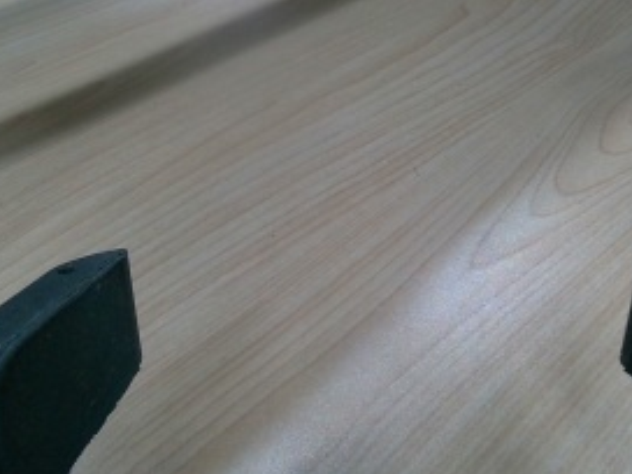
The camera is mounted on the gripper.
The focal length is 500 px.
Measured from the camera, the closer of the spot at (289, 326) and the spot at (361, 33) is the spot at (289, 326).
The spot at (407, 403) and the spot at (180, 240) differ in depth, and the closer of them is the spot at (407, 403).
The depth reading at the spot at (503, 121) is 7.9 in.
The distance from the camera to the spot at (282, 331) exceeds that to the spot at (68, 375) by 2.8 in.
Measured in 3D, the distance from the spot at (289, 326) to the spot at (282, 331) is 0.1 in.
